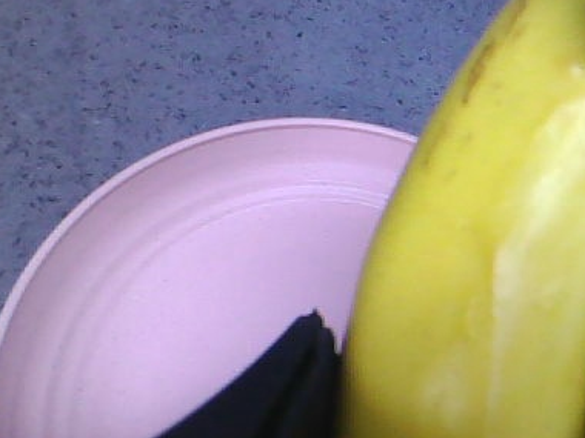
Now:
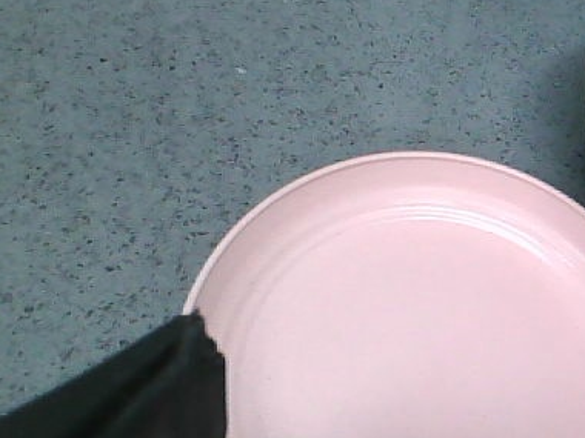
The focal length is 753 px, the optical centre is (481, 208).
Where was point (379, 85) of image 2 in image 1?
[298, 33]
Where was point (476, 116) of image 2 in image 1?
[411, 81]
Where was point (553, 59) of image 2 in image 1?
hidden
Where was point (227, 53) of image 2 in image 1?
out of view
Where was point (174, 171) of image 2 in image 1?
[27, 118]
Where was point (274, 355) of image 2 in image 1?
[128, 363]
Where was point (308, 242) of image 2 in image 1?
[187, 221]
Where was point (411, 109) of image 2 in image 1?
[334, 67]
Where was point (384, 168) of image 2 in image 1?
[290, 136]
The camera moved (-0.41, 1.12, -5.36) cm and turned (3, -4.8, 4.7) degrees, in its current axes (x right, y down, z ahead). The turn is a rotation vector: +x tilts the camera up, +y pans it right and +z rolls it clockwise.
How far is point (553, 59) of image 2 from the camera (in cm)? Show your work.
In image 1: hidden, so can't triangulate
Depth by eye ≈ 43.8 cm
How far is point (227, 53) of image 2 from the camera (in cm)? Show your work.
In image 1: out of view, so can't triangulate
Depth by eye ≈ 39.0 cm
